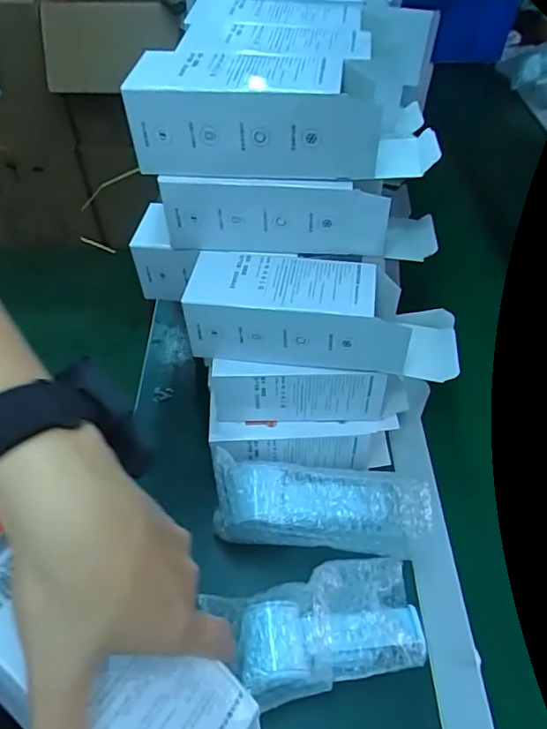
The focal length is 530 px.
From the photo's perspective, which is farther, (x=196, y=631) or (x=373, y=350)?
(x=373, y=350)

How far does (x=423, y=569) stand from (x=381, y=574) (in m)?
0.044

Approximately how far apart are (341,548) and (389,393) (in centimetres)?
15.8

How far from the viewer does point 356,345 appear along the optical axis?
0.455 m

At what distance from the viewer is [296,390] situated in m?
0.500

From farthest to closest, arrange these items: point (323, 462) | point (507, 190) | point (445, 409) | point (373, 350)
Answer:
point (445, 409)
point (507, 190)
point (323, 462)
point (373, 350)

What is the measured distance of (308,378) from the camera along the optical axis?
0.490 metres

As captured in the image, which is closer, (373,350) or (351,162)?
(351,162)

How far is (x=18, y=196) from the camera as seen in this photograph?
191.5cm

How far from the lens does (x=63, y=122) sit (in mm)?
1635

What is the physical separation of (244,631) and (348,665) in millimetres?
87

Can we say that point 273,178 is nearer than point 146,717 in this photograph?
No

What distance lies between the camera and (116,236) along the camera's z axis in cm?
196.2

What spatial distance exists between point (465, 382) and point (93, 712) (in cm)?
118.3

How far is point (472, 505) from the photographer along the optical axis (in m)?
1.383

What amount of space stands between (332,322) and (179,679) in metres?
0.273

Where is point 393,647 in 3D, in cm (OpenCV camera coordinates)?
(9.6, 22.6, 42.2)

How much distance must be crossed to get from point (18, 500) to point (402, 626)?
13.77 inches

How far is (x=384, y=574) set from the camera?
0.473 meters

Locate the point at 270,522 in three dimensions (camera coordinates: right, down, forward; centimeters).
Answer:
(-0.3, 14.4, 48.2)

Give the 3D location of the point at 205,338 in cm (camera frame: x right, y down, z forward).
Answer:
(-6.2, -2.4, 47.8)

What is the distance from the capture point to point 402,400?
1.765 ft

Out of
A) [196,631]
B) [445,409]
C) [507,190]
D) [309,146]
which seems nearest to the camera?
[196,631]
